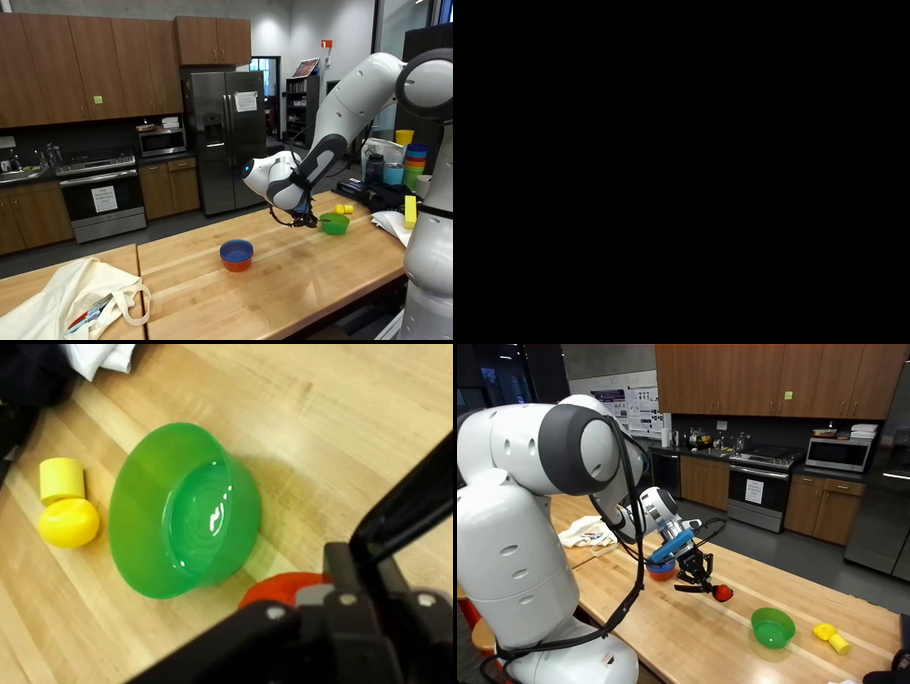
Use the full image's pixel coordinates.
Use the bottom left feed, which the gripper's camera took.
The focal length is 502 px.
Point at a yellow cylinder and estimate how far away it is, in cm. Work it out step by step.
Pixel: (62, 479)
Edge pixels: (59, 457), (63, 499)
Size in the image = √((63 − 59)² + (499 − 457)²) = 42 px
Real size ≈ 3.9 cm
Depth = focal length × real size / size in the image = 502 × 3.9 / 42 = 46.6 cm
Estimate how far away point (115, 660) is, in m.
0.420
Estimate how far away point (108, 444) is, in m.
0.465
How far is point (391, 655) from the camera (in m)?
0.097
